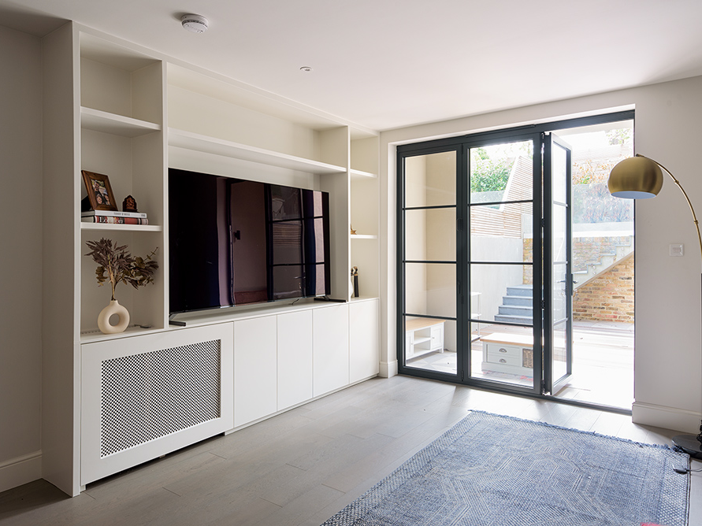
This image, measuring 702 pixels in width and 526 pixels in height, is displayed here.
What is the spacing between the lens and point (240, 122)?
3.78 metres

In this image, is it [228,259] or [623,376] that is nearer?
[228,259]

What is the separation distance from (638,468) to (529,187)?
235cm

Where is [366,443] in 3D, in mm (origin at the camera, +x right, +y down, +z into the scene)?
(106, 1192, 3055)

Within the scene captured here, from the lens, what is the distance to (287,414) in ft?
11.9

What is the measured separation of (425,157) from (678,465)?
3.22 m

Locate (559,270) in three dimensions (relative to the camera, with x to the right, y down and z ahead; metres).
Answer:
(1.88, 0.07, 4.14)

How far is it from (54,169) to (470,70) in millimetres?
2627

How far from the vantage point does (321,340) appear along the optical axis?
3.99 meters

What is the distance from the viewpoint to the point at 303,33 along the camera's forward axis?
2603 mm

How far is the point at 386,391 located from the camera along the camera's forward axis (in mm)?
4229

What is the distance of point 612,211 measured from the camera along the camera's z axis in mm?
6531

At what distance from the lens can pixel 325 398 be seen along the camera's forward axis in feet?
13.3

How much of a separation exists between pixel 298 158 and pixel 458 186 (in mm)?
1592

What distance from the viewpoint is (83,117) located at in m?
2.59

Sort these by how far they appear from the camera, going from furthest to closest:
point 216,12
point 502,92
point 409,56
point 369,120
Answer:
point 369,120 > point 502,92 > point 409,56 > point 216,12

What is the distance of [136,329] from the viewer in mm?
2875

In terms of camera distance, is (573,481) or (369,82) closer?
(573,481)

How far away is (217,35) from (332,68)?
0.79 m

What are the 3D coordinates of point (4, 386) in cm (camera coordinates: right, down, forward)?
(-189, 67, 257)

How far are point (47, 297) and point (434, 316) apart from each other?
3.25 m

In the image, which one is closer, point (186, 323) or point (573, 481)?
point (573, 481)

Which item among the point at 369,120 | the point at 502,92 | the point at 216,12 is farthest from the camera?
the point at 369,120
